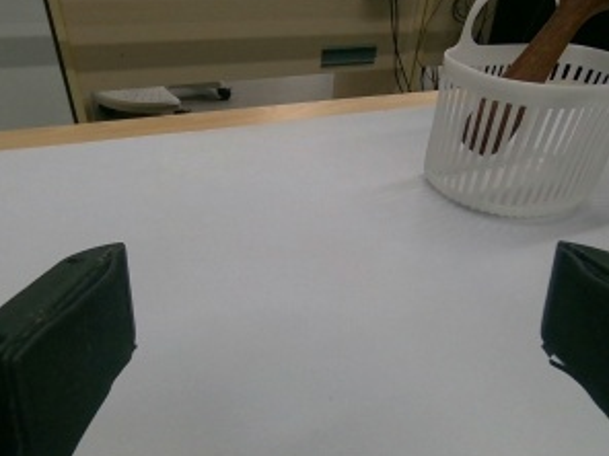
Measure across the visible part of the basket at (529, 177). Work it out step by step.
Actual size ≈ 12.1 cm
Edge pixels: (443, 77), (606, 162)
Size in the image = √((606 − 443)² + (162 − 77)²) = 184 px
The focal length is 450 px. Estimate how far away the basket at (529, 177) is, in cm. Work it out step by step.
Distance = focal length × actual size / size in the image = 450 × 12.1 / 184 = 29.6 cm
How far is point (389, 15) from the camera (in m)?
1.50
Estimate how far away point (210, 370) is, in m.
0.20
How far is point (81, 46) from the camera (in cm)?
122.5
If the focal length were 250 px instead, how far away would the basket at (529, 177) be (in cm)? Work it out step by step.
Distance = focal length × actual size / size in the image = 250 × 12.1 / 184 = 16.4 cm
